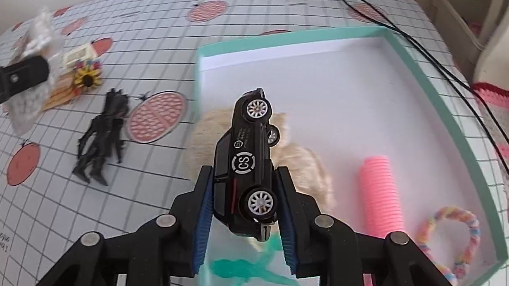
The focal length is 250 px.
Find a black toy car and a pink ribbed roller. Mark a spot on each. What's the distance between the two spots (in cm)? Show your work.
Black toy car: at (245, 198), depth: about 9.6 cm
Pink ribbed roller: at (384, 218), depth: about 13.6 cm
Gap in the image plane: about 10.1 cm
Depth gap = 13.6 - 9.6 = 4.0 cm
Distance = sqrt(gap in the image plane^2 + depth gap^2) = sqrt(10.1^2 + 4.0^2) = 10.9 cm
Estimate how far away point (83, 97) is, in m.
0.290
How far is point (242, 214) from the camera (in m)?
0.095
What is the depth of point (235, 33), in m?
0.335
